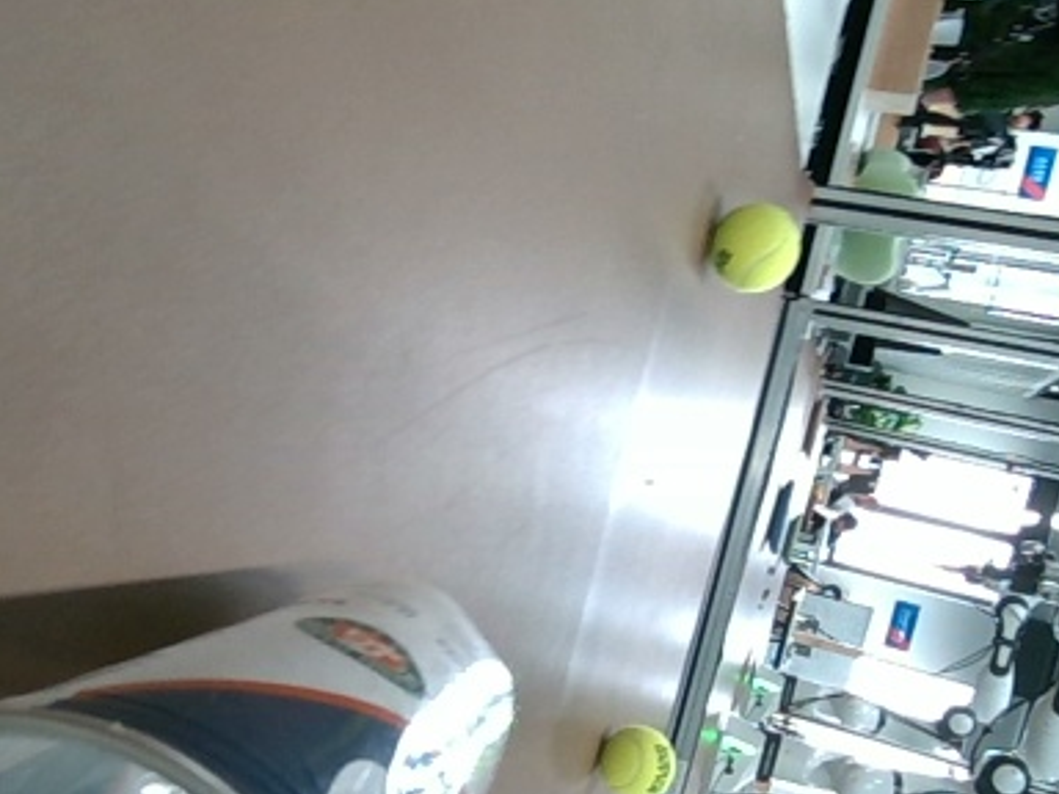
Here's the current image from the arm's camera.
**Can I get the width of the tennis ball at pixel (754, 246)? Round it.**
Around 7 cm, I'd say.

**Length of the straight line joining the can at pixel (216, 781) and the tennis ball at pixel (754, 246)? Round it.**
The distance is about 77 cm.

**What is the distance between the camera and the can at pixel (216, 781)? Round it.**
I'd say 13 cm.

